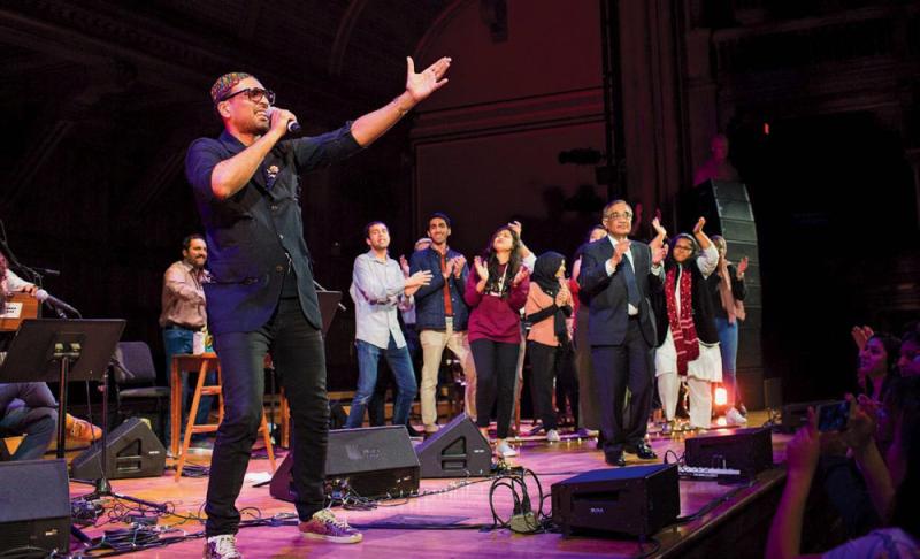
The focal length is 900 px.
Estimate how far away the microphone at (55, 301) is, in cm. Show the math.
Opposite edges: (36, 291), (81, 317)
Real size across the view ≈ 27.2 cm
Apparent size = √((81 - 36)² + (317 - 291)²) = 52 px
Distance = focal length · real size / apparent size = 900 · 27.2 / 52 = 470.8 cm
